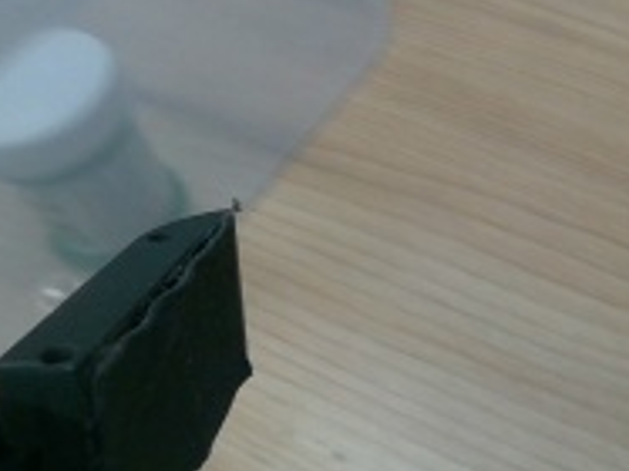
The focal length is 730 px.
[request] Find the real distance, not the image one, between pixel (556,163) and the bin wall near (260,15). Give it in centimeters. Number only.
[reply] 9
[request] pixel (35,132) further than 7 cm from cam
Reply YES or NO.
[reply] YES
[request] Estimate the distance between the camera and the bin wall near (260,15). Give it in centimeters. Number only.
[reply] 20
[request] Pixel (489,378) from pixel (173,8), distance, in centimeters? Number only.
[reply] 12
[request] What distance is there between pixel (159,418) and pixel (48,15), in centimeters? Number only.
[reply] 9
